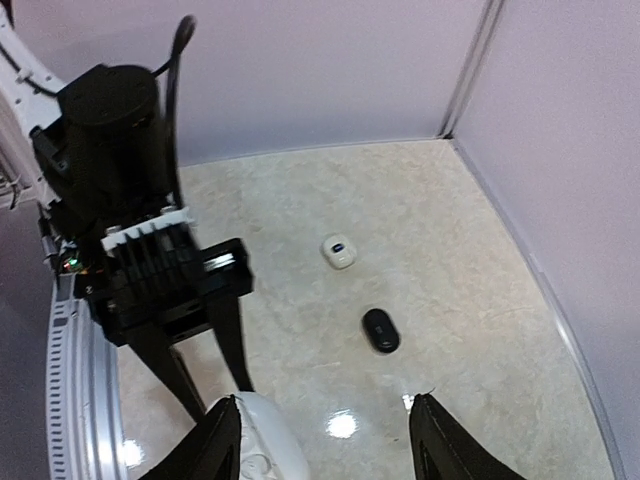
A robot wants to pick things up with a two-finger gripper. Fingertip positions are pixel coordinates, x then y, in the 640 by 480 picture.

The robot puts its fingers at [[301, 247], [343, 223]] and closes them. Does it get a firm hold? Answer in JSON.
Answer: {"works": false, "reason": "misses"}

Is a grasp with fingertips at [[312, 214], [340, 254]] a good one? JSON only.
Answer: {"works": false, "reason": "finger_hits_object"}

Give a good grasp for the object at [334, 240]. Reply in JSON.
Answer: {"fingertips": [[325, 230], [358, 272]]}

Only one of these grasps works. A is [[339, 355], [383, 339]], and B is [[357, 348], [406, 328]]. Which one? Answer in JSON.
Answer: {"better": "B", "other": "finger_hits_object"}

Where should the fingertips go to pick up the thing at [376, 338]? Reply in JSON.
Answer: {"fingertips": [[358, 340], [399, 324]]}

